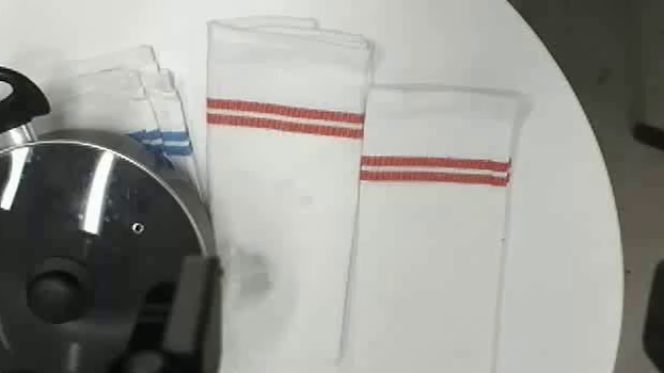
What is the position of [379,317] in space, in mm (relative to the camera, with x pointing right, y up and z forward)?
(48, -133, 798)

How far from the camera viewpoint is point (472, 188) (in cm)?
76.7

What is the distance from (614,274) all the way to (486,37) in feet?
0.881

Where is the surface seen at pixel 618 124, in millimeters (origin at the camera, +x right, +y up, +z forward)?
(536, 117, 1508)

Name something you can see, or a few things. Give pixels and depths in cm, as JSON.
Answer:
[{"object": "lid", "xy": [57, 245], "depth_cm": 64.7}]

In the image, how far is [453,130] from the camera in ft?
2.459

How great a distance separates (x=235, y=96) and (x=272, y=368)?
28.7cm

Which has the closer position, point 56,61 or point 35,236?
point 35,236

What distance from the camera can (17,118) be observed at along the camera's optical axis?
635mm

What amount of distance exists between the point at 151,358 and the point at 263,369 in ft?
2.360

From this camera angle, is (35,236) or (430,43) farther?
(430,43)

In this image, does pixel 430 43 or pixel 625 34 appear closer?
pixel 430 43

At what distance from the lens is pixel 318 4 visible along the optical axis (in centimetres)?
72.1

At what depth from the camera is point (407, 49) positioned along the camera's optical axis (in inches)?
28.84

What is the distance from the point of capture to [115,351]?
67.3 cm

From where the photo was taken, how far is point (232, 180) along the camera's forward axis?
76.0cm

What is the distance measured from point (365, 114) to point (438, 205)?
0.115 m

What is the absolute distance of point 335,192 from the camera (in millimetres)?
766
